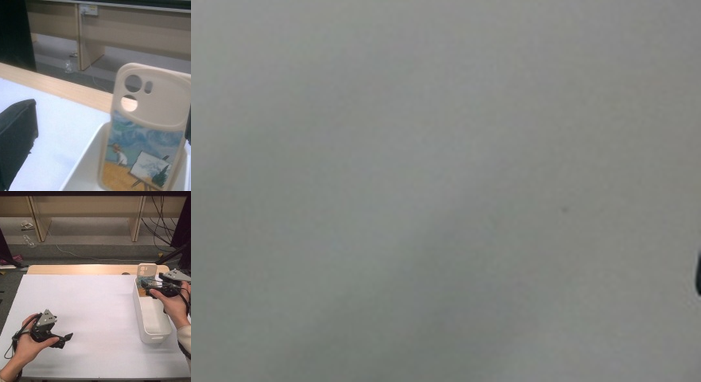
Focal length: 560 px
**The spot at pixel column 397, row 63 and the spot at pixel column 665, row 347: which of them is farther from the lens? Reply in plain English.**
Out of the spot at pixel column 397, row 63 and the spot at pixel column 665, row 347, the one further from the camera is the spot at pixel column 397, row 63.

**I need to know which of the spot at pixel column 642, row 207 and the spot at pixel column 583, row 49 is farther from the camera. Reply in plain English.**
Looking at the spot at pixel column 642, row 207 and the spot at pixel column 583, row 49, the one further back is the spot at pixel column 583, row 49.

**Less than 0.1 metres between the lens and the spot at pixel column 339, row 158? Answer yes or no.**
No

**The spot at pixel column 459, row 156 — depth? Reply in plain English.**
Along the camera's viewing axis, the spot at pixel column 459, row 156 is 0.215 metres out.

